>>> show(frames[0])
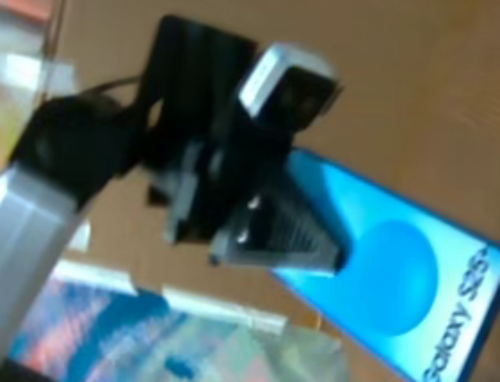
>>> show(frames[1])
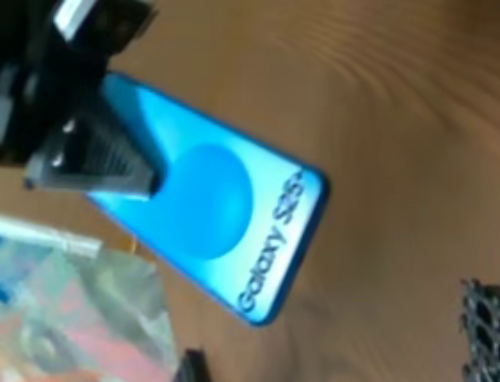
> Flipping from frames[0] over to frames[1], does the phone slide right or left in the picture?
Left.
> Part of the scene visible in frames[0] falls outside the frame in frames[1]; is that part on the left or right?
Left.
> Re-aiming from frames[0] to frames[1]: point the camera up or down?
Down.
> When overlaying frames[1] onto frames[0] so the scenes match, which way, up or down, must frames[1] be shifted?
Down.
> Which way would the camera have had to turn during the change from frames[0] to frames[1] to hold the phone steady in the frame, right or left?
Left.
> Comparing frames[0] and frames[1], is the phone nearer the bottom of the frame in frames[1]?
No.
